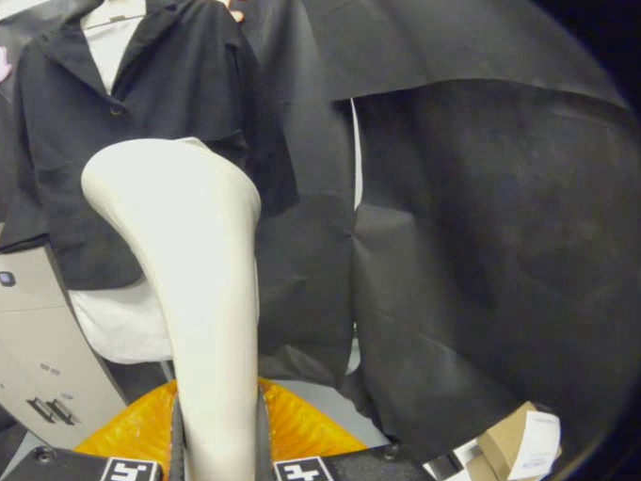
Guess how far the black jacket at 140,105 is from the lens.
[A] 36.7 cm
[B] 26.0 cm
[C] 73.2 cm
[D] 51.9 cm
[A] 36.7 cm
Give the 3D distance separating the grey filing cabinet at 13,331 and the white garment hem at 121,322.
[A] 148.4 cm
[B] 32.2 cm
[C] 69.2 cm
[B] 32.2 cm
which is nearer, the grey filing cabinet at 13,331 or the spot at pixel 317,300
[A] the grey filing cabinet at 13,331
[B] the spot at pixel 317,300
[A] the grey filing cabinet at 13,331
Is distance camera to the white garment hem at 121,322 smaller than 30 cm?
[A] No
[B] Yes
[A] No
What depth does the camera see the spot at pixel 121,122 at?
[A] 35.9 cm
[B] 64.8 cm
[A] 35.9 cm
